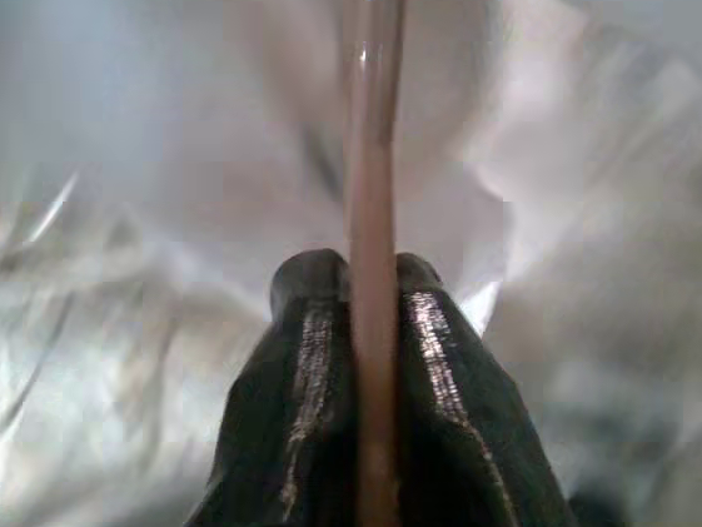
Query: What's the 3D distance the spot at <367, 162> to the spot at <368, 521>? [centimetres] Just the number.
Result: 5.0
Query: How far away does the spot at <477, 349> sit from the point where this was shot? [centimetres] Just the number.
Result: 6.4
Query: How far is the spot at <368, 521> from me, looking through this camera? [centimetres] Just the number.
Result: 6.1
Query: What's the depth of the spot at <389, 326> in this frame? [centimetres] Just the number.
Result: 6.7
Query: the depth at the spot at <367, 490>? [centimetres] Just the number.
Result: 6.3
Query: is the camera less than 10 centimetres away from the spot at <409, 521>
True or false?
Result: True
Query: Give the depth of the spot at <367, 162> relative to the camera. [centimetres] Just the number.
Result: 7.9
